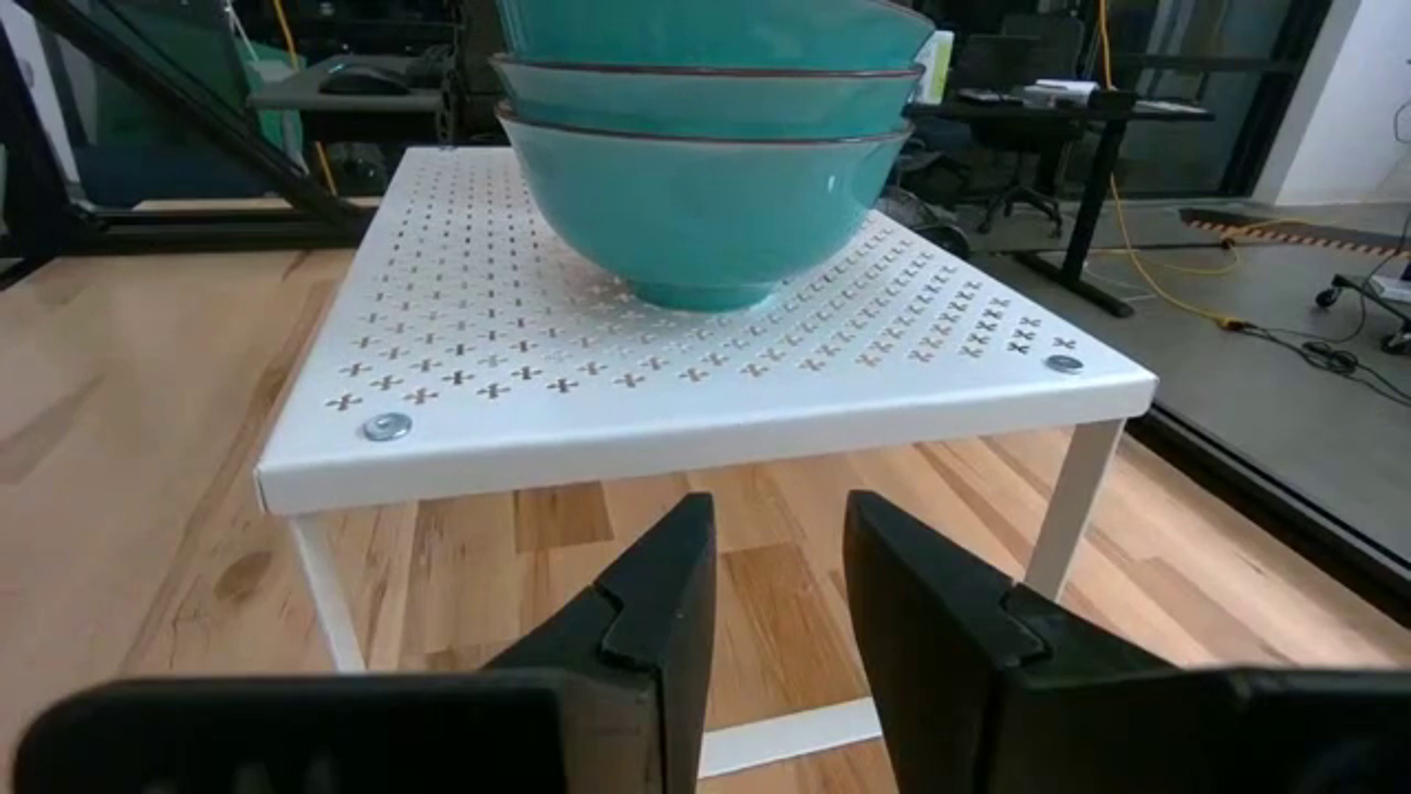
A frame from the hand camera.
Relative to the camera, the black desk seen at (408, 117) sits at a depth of 1010 mm.
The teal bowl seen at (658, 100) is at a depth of 157 mm.
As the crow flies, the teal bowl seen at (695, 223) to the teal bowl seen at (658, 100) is 31 mm.
